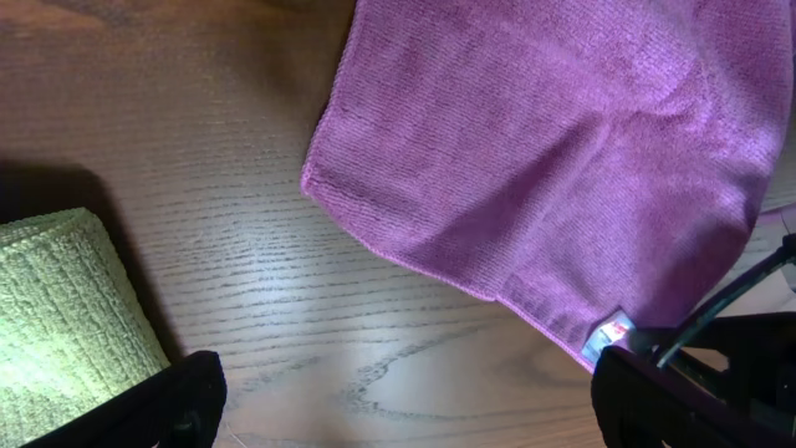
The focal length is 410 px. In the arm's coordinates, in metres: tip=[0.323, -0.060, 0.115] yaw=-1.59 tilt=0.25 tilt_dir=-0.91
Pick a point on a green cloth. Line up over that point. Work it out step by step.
Green cloth: at (81, 350)
Going straight down, the gripper lands at: (354, 222)
Gap right in the image ≈ -0.119 m
Gap up in the image ≈ -0.042 m
Image right, in the arm's axes = (cos(yaw), sin(yaw)) = (cos(-1.59), sin(-1.59)) = (-0.019, -1.000)
Image up, in the arm's axes = (-sin(yaw), cos(yaw)) = (1.000, -0.019)
Move = gap right · image right + gap up · image up = -0.119 · (-0.019, -1.000) + (-0.042) · (1.000, -0.019) = (-0.040, 0.120) m
New position = tip + move = (0.323, -0.060) + (-0.040, 0.120) = (0.283, 0.060) m
Distance to move = √((-0.040)² + 0.120²) = 0.126 m
Lined up before the move (within 0.02 m)? 0.126 ≥ 0.02, so no
